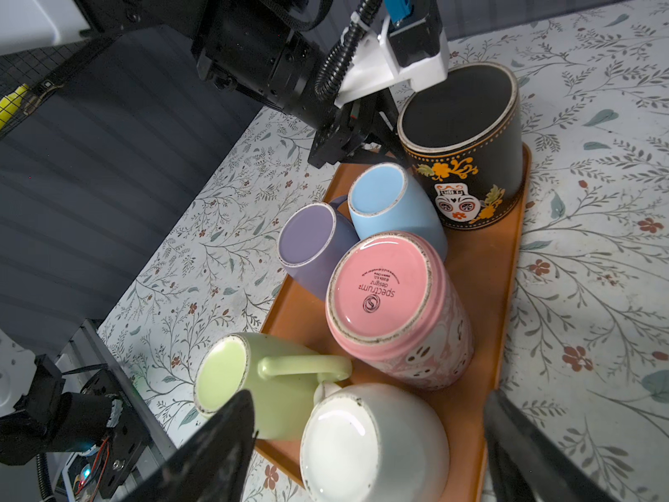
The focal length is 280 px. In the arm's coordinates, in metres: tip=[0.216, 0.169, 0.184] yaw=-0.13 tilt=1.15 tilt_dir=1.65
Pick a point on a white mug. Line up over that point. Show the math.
White mug: at (373, 448)
Spot straight below the gripper: (457, 440)
Offset right in the image ≈ -0.028 m
Offset up in the image ≈ -0.009 m
Image right, in the arm's axes = (cos(yaw), sin(yaw)) = (cos(-0.13), sin(-0.13)) = (0.992, -0.130)
Image up, in the arm's axes = (-sin(yaw), cos(yaw)) = (0.130, 0.992)
Move = offset right · image right + offset up · image up = -0.028 · (0.992, -0.130) + (-0.009) · (0.130, 0.992) = (-0.029, -0.005) m
Goal = tip + move = (0.216, 0.169) + (-0.029, -0.005) = (0.187, 0.164) m
Length of the move = √((-0.029)² + (-0.005)²) = 0.029 m
Already lined up (within 0.02 m)? 0.029 ≥ 0.02, so no
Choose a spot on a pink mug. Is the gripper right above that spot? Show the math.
Pink mug: at (398, 321)
Spot straight below the gripper: (457, 440)
Offset right in the image ≈ -0.004 m
Offset up in the image ≈ 0.049 m
Image right, in the arm's axes = (cos(yaw), sin(yaw)) = (cos(-0.13), sin(-0.13)) = (0.992, -0.130)
Image up, in the arm's axes = (-sin(yaw), cos(yaw)) = (0.130, 0.992)
Move = offset right · image right + offset up · image up = -0.004 · (0.992, -0.130) + 0.049 · (0.130, 0.992) = (0.002, 0.049) m
Goal = tip + move = (0.216, 0.169) + (0.002, 0.049) = (0.218, 0.218) m
Length of the move = √(0.002² + 0.049²) = 0.049 m
Lined up (within 0.02 m)? 0.049 ≥ 0.02, so no
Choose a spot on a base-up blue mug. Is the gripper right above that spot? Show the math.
Base-up blue mug: at (390, 204)
Spot straight below the gripper: (457, 440)
Offset right in the image ≈ -0.008 m
Offset up in the image ≈ 0.149 m
Image right, in the arm's axes = (cos(yaw), sin(yaw)) = (cos(-0.13), sin(-0.13)) = (0.992, -0.130)
Image up, in the arm's axes = (-sin(yaw), cos(yaw)) = (0.130, 0.992)
Move = offset right · image right + offset up · image up = -0.008 · (0.992, -0.130) + 0.149 · (0.130, 0.992) = (0.011, 0.149) m
Goal = tip + move = (0.216, 0.169) + (0.011, 0.149) = (0.227, 0.318) m
Length of the move = √(0.011² + 0.149²) = 0.149 m
Lined up (within 0.02 m)? 0.149 ≥ 0.02, so no
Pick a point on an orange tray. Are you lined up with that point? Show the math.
Orange tray: at (488, 246)
Spot straight below the gripper: (457, 440)
Offset right in the image ≈ 0.062 m
Offset up in the image ≈ 0.152 m
Image right, in the arm's axes = (cos(yaw), sin(yaw)) = (cos(-0.13), sin(-0.13)) = (0.992, -0.130)
Image up, in the arm's axes = (-sin(yaw), cos(yaw)) = (0.130, 0.992)
Move = offset right · image right + offset up · image up = 0.062 · (0.992, -0.130) + 0.152 · (0.130, 0.992) = (0.081, 0.143) m
Goal = tip + move = (0.216, 0.169) + (0.081, 0.143) = (0.297, 0.312) m
Length of the move = √(0.081² + 0.143²) = 0.164 m
Lined up (within 0.02 m)? 0.164 ≥ 0.02, so no
